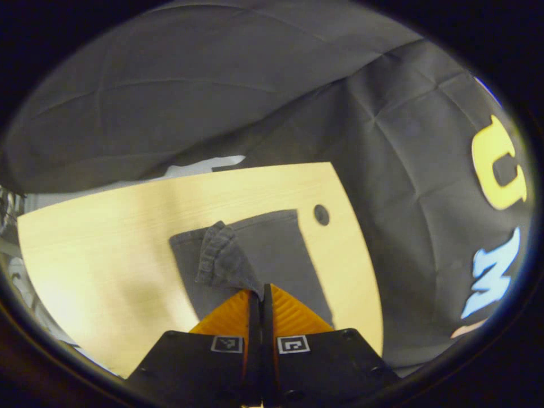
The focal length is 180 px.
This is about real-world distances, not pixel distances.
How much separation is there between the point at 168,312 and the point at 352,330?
0.894 ft

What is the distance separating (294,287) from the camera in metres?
0.318

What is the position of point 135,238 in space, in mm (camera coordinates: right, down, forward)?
(-207, 59, 215)

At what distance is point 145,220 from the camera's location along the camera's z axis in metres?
0.229

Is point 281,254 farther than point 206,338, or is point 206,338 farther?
point 281,254

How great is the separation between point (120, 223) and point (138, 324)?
19.1 cm

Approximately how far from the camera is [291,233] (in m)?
0.356

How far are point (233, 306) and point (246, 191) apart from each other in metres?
0.257

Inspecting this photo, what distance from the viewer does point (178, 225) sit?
0.833ft

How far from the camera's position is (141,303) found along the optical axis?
0.602ft

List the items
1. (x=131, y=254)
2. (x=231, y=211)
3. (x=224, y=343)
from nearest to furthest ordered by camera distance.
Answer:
(x=224, y=343)
(x=131, y=254)
(x=231, y=211)

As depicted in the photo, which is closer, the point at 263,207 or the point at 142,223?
the point at 142,223

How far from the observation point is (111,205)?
20.4cm

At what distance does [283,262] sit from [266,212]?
0.370ft

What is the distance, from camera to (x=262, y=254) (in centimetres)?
31.0

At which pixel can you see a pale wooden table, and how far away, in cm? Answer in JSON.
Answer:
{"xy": [110, 255], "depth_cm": 18.4}

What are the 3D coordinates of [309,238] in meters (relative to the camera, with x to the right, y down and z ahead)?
(0.080, 0.084, 0.374)

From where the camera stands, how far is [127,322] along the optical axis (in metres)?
0.155
